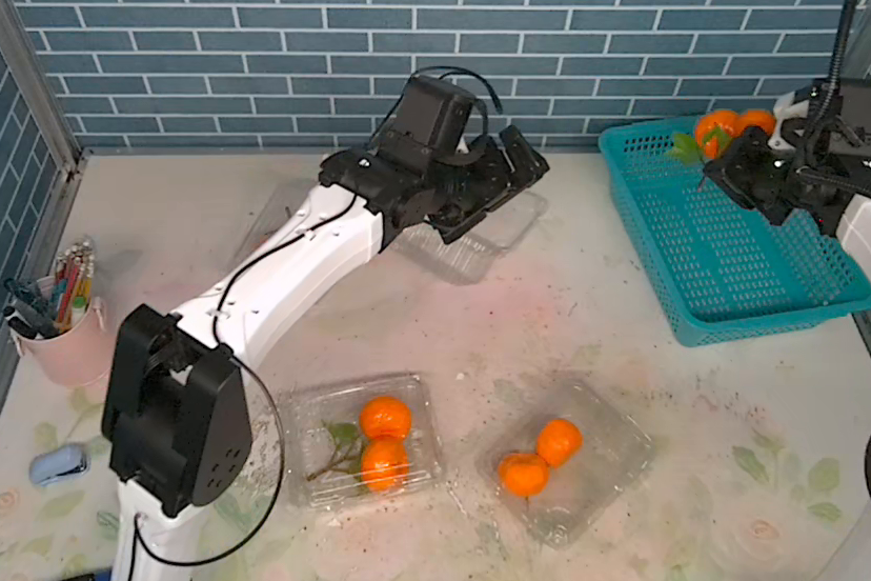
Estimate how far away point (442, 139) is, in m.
0.696
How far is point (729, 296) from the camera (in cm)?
106.3
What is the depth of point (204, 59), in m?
1.137
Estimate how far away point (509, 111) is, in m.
1.205
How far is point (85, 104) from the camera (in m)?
1.199
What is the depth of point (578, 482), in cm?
90.2
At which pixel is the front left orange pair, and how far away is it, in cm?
(375, 448), 87.2 cm
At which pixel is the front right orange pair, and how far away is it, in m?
(559, 442), 0.882 m
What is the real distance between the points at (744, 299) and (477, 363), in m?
0.384
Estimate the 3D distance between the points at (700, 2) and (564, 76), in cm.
21.1
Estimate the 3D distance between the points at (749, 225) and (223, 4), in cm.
82.0
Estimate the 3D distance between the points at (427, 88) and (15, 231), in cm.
75.2
